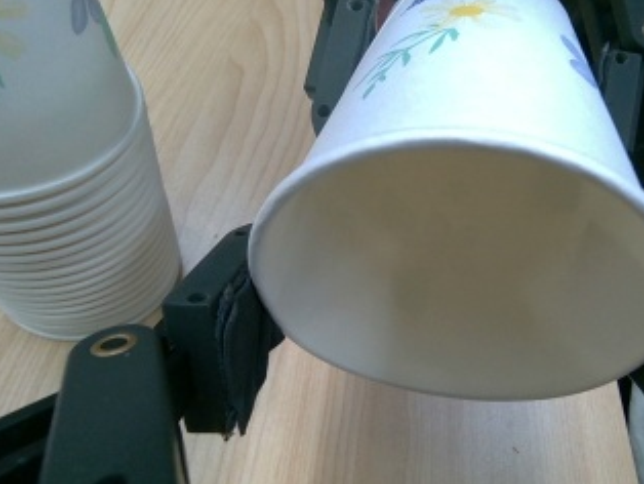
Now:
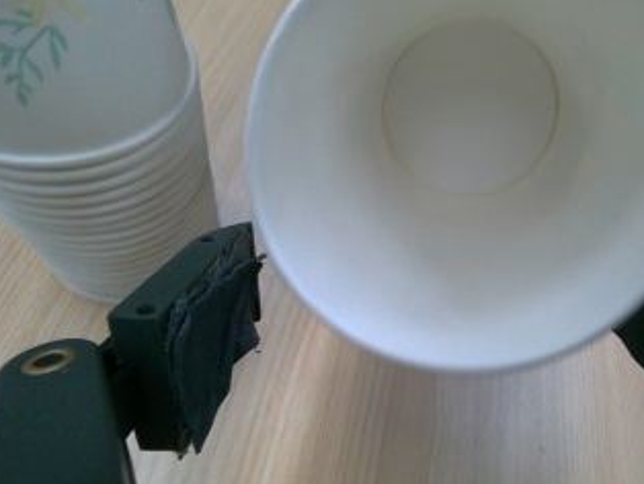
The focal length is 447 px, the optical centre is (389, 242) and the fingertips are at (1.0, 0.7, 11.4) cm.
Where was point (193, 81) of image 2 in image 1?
[140, 108]
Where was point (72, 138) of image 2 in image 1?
[15, 173]
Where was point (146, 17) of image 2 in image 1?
[86, 49]
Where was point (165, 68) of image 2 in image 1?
[109, 99]
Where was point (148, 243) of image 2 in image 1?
[104, 274]
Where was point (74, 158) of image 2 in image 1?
[19, 194]
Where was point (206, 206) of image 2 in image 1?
[162, 235]
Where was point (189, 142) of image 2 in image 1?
[140, 169]
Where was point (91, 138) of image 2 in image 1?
[34, 172]
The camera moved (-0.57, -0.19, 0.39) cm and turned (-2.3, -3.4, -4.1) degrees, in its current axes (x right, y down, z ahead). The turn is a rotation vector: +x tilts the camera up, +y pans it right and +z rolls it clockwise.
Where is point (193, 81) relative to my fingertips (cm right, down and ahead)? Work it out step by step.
In image 1: (140, 108)
Lens distortion: small
Without the rotation = (140, 108) rotated by (2.3, 3.4, 4.1) degrees = (181, 76)
Disparity in x = 181 - 193 = -12 px
Pixels from centre = 181 - 389 = -208 px
Depth = (focal length * move right - pixels from centre * move ahead) / disparity = (447 * (-0.57) - (-208) * 0.39) / (-12) = (-254.79 - (-81.12)) / (-12) = -173.67 / (-12) = 14.5 cm
Right of the camera = (x - centre x) * depth / focal length = (193 - 389) * 14.5 / 447 = -6.4 cm
Down from the camera = (y - centre y) * depth / focal length = (81 - 242) * 14.5 / 447 = -5.2 cm
Offset = (right, down, depth) - fingertips = (-6.4, -5.2, 14.5) - (1.0, 0.7, 11.4) = (-7.4, -5.9, 3.1) cm
If I closed now, would that point be between the fingertips? no
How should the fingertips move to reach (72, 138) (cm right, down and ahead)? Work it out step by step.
In image 1: (15, 173)
Lens distortion: small
Without the rotation = (15, 173) rotated by (2.3, 3.4, 4.1) degrees = (61, 133)
Disparity in x = 61 - 72 = -11 px
Pixels from centre = 61 - 389 = -328 px
Depth = (focal length * move right - pixels from centre * move ahead) / disparity = (447 * (-0.57) - (-328) * 0.39) / (-11) = (-254.79 - (-127.92)) / (-11) = -126.87 / (-11) = 11.5 cm
Right of the camera = (x - centre x) * depth / focal length = (72 - 389) * 11.5 / 447 = -8.2 cm
Down from the camera = (y - centre y) * depth / focal length = (138 - 242) * 11.5 / 447 = -2.7 cm
Offset = (right, down, depth) - fingertips = (-8.2, -2.7, 11.5) - (1.0, 0.7, 11.4) = (-9.2, -3.4, 0.1) cm
If I closed now, would that point be between the fingertips? no
